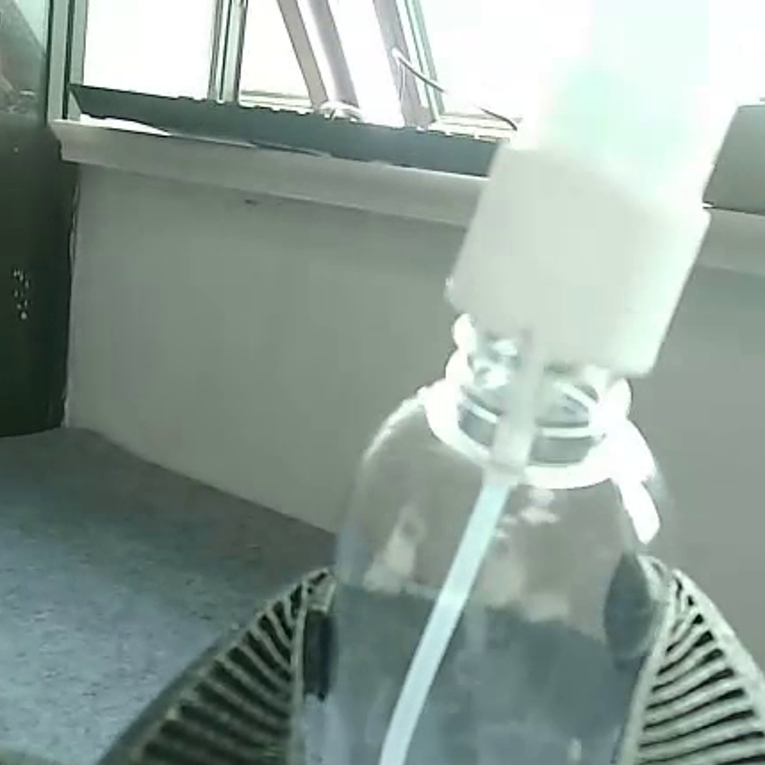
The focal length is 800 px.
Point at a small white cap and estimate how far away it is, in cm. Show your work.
Position in the image: (589, 223)
Opposite edges: (516, 138), (702, 207)
Apparent span = √((702 − 516)² + (207 − 138)²) = 198 px
Physical span ≈ 2.4 cm
Distance = focal length × physical span / apparent span = 800 × 2.4 / 198 = 9.7 cm
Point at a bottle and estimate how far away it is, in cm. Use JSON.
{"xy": [530, 694], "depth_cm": 11.1}
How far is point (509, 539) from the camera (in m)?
0.104
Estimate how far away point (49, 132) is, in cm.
70.9
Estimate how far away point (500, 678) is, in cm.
11.0
